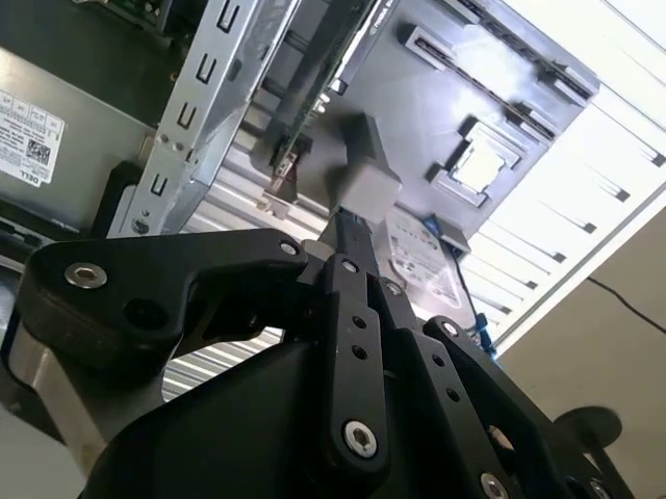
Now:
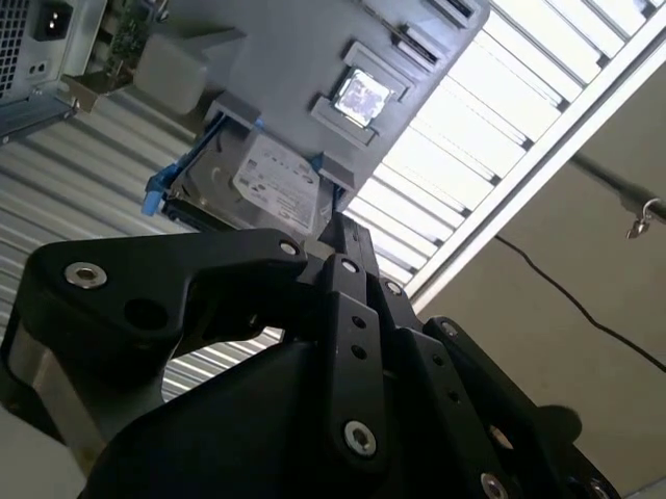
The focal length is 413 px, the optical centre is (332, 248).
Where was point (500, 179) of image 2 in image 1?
[595, 227]
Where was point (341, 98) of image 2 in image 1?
[460, 169]
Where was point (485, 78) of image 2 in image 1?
[589, 143]
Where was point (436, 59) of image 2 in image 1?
[552, 134]
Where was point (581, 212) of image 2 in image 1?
hidden
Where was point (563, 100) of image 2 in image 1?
[659, 155]
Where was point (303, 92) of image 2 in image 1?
[420, 163]
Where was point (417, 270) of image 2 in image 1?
[511, 310]
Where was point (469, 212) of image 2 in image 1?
[564, 258]
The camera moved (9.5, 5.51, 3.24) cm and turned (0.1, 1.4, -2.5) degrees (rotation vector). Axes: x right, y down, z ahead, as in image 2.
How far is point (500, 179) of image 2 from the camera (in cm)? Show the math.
Match in image 1: (595, 227)
Lens distortion: small
With the camera's turn undone = (595, 227) rotated by (-0.1, -1.4, 2.5) degrees = (582, 239)
Shift in x = 582 - 500 = 82 px
Pixels from centre = 582 - 332 = 250 px
Depth = (focal length * move right - pixels from centre * move ahead) / shift = (413 * 9.5 - 250 * 3.24) / 82 = (3923.5 - 810) / 82 = 3113.5 / 82 = 38.0 cm
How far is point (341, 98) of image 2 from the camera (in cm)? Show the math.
Match in image 1: (460, 169)
Lens distortion: small
With the camera's turn undone = (460, 169) rotated by (-0.1, -1.4, 2.5) degrees = (452, 176)
Shift in x = 452 - 341 = 111 px
Pixels from centre = 452 - 332 = 120 px
Depth = (focal length * move right - pixels from centre * move ahead) / shift = (413 * 9.5 - 120 * 3.24) / 111 = (3923.5 - 388.8) / 111 = 3534.7 / 111 = 31.8 cm
